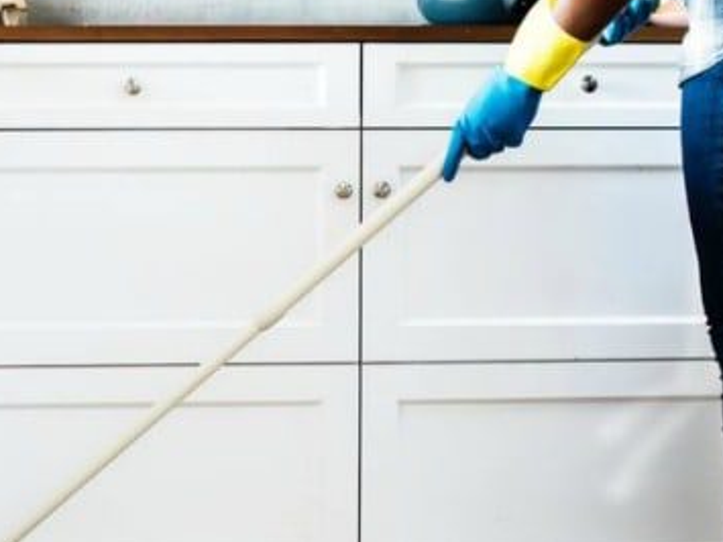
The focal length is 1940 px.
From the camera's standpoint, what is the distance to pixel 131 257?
2830mm

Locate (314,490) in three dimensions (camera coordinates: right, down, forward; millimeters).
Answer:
(-70, 327, 2892)

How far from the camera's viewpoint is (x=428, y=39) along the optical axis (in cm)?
285

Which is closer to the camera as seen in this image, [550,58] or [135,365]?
[550,58]

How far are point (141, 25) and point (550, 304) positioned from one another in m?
0.76

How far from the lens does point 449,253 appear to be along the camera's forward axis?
2.89 metres

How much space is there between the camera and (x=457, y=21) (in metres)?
3.00

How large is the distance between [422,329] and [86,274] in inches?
19.8

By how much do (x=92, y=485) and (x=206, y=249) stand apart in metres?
0.39

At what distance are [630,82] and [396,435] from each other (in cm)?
63

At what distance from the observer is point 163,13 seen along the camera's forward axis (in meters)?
3.33

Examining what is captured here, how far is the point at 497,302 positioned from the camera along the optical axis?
2.91 m

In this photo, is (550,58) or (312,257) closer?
(550,58)

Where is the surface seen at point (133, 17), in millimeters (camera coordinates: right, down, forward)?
(-390, -434, 3309)

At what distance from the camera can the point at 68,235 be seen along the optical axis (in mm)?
2816

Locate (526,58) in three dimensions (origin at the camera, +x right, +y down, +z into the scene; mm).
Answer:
(198, -256, 2363)

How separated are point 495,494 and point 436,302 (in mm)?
305

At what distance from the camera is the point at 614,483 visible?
2.96m

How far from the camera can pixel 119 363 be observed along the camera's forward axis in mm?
2824

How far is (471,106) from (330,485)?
722 mm
